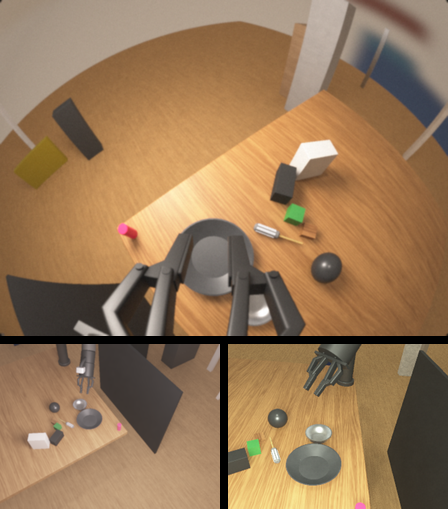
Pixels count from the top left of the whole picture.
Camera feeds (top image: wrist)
Q: I want to know how far the block located at (294, 214) is from the camera.
A: 0.33 meters.
Q: camera to the ball located at (326, 267) distance pls
A: 0.24 meters.
Q: What's the distance from my viewpoint to the box located at (284, 184)?
A: 0.35 meters.
Q: When you look at this photo, can you tell me which of the two, point (56, 247) or the screwdriver located at (271, 232), is positioned farther away from the camera that took it?
A: Point (56, 247).
Q: Range to point (113, 134)?
A: 1.42 meters.
